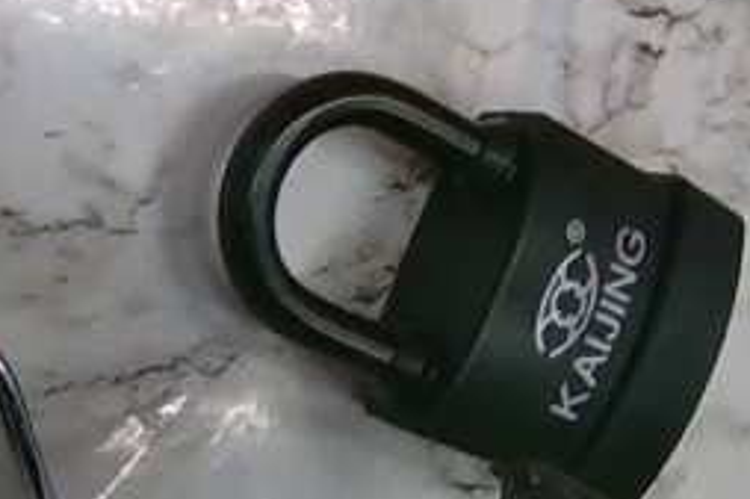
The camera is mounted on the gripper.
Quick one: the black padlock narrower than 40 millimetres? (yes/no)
No
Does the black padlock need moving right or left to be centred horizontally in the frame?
Left
